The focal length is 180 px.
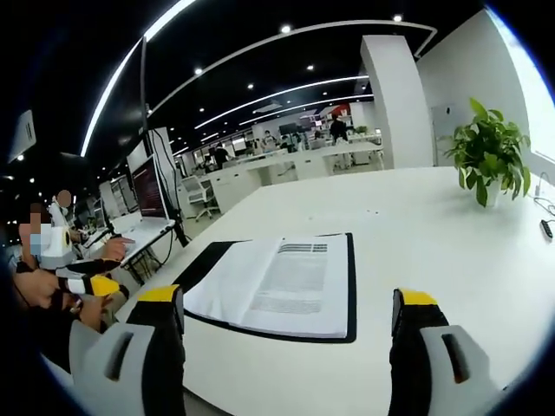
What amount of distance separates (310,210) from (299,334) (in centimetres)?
51.3

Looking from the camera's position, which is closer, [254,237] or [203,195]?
[254,237]

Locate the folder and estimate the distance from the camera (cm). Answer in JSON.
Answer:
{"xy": [286, 276], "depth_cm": 37.8}

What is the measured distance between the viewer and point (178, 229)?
713 millimetres

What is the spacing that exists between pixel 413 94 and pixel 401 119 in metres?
0.481

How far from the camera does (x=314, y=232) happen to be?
1.782 ft

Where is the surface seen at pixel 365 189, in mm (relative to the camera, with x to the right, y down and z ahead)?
(368, -103, 775)

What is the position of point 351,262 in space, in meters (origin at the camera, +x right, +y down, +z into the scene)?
(0.148, 0.111, 0.377)

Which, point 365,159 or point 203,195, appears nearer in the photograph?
point 203,195

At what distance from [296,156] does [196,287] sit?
2.575 metres

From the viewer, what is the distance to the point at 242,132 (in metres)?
5.557

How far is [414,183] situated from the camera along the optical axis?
698mm

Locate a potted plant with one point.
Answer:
(490, 157)

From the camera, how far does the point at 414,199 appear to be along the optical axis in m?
0.561

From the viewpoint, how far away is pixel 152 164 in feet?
1.593

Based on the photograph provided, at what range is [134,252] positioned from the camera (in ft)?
1.378

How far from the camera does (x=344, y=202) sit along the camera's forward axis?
0.694 metres

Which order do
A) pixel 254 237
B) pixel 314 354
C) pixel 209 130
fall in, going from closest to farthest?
pixel 314 354, pixel 254 237, pixel 209 130

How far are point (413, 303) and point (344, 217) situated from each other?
53.0 centimetres
